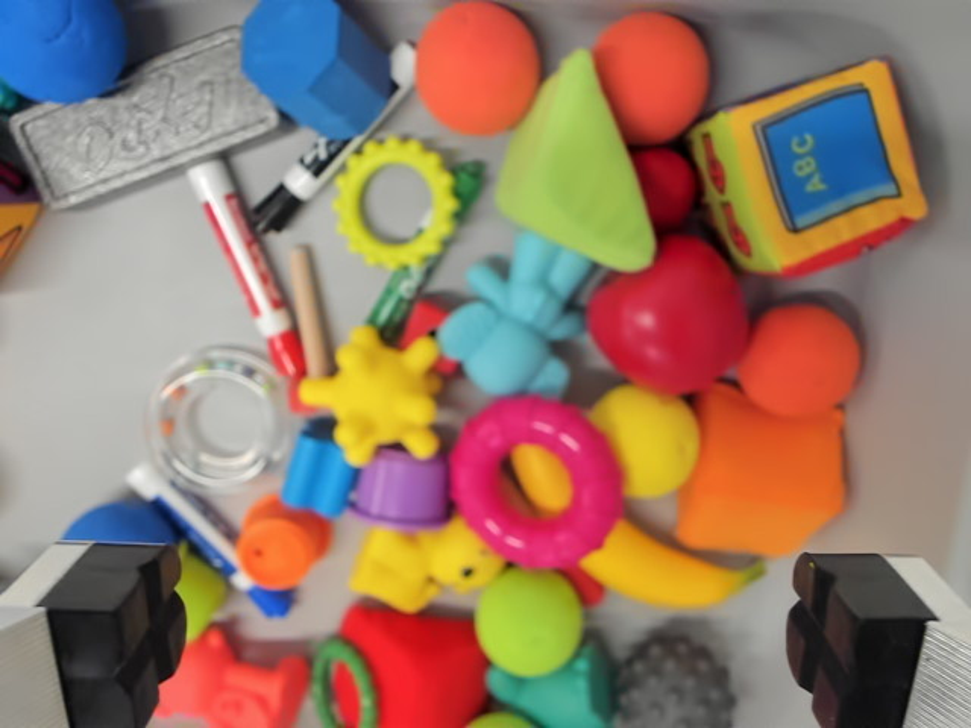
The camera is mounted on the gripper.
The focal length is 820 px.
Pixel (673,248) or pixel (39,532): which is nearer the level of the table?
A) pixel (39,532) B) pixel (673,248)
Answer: A) pixel (39,532)
